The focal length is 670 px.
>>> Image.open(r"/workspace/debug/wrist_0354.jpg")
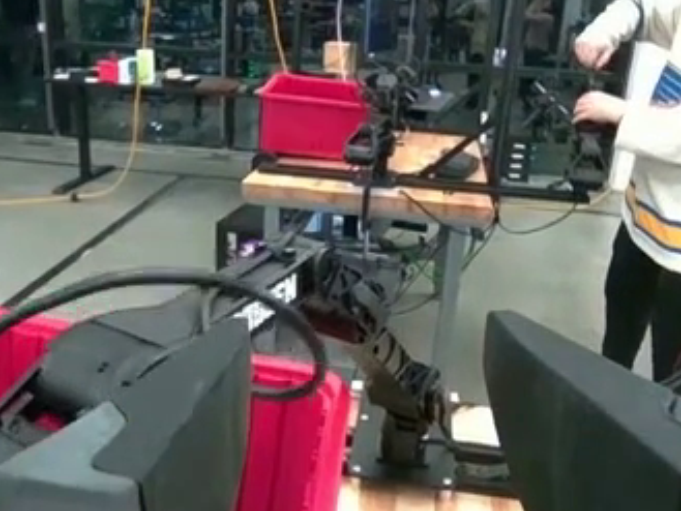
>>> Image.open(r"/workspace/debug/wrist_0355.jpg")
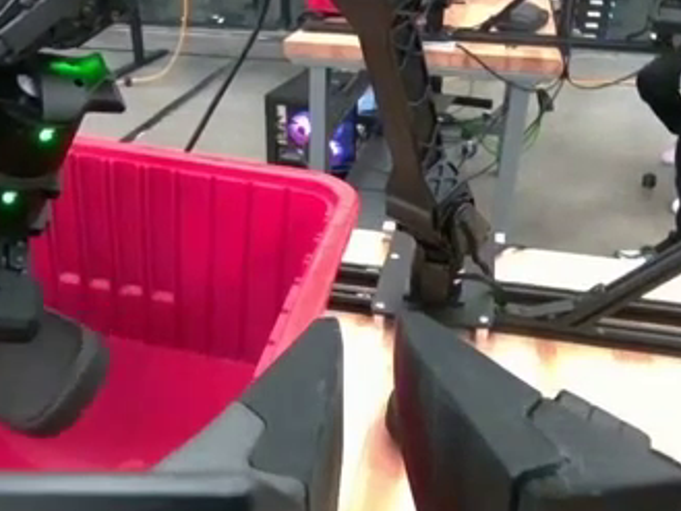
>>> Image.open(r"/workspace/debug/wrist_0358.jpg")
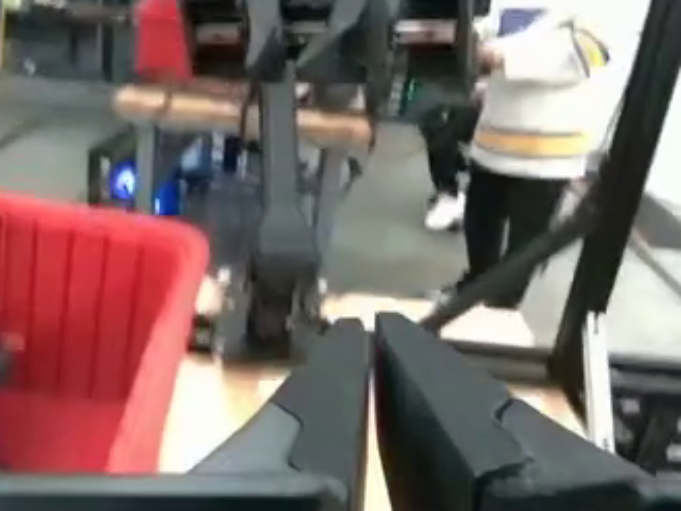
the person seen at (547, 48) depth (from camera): 1.7 m.
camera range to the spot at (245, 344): 0.8 m.
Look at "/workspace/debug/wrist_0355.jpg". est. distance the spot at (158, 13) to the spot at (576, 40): 3.7 m.
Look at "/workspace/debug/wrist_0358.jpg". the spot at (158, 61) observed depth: 2.2 m.
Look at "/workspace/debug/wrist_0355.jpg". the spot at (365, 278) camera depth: 0.8 m.
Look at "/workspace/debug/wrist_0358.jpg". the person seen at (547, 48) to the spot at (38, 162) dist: 2.8 m.
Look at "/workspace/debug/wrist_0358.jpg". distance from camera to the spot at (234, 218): 2.6 m.
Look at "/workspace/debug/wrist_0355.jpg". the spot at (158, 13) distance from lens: 4.8 m.
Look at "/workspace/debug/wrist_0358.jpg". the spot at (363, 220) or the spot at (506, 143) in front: The spot at (506, 143).
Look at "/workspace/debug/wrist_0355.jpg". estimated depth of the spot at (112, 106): 0.4 m.
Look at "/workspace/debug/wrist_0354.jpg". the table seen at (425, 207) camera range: 2.0 m.
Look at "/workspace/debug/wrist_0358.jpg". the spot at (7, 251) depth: 0.6 m.
